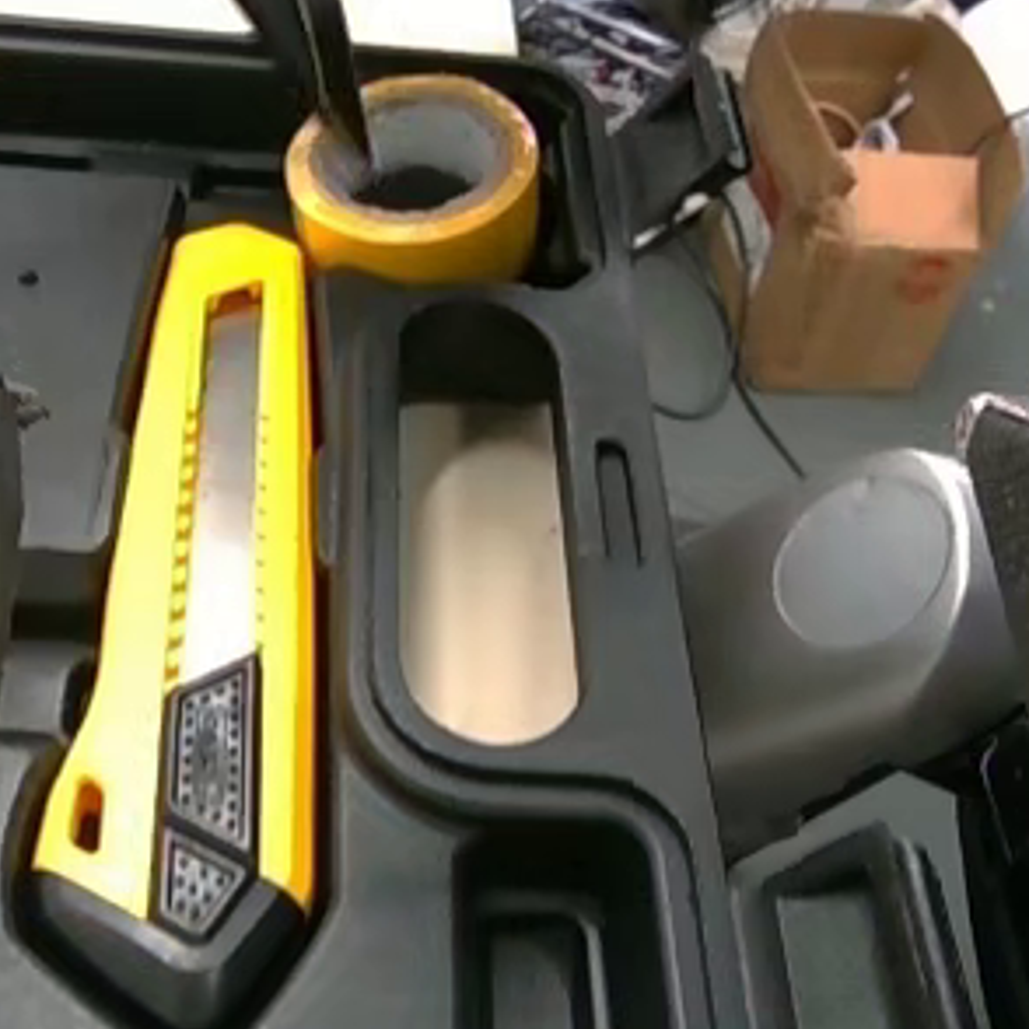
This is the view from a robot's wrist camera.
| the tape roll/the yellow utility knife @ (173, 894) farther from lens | the tape roll |
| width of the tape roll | 44 millimetres |
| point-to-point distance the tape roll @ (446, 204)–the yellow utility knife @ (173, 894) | 131 millimetres |
